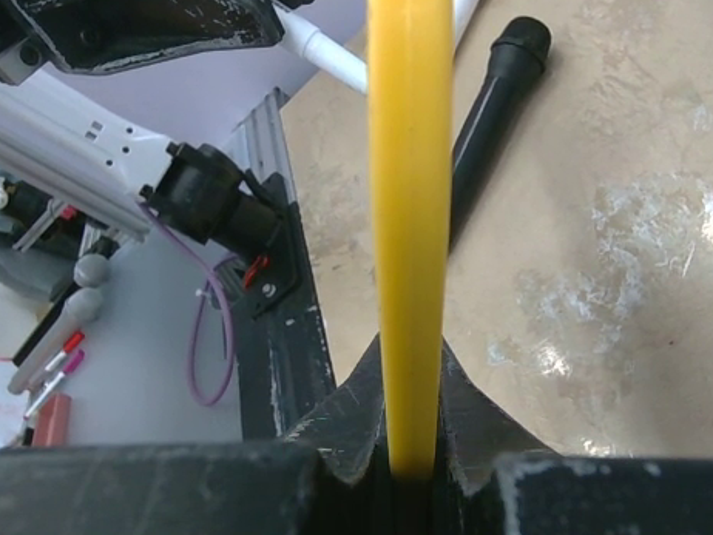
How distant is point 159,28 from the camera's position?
18.9cm

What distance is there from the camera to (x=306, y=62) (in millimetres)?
867

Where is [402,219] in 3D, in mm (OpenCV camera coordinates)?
(5, -5, 61)

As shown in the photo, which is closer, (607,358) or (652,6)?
(607,358)

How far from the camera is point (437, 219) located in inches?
2.43

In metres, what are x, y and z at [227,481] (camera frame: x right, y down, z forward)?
(-0.007, 0.012, 0.034)

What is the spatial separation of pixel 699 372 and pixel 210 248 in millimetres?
615

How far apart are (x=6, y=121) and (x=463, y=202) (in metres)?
0.403

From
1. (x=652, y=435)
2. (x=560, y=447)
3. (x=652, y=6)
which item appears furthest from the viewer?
(x=652, y=6)

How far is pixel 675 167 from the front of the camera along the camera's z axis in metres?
0.378

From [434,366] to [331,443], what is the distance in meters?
0.019

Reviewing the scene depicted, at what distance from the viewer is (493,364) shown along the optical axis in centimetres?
41.2

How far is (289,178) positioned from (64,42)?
0.547 metres

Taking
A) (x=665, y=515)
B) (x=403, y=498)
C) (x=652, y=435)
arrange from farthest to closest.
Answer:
1. (x=652, y=435)
2. (x=403, y=498)
3. (x=665, y=515)

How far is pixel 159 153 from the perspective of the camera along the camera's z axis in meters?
0.594

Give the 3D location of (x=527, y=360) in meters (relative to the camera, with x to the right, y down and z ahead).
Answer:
(0.113, 0.061, 0.393)

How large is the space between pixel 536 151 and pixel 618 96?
0.073 meters

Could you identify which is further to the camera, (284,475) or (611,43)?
(611,43)

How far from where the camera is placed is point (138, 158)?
1.930 feet

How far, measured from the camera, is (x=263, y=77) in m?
0.878

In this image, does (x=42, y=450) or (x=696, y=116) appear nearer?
(x=42, y=450)

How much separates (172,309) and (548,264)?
0.525 meters

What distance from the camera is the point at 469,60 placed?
0.593 m
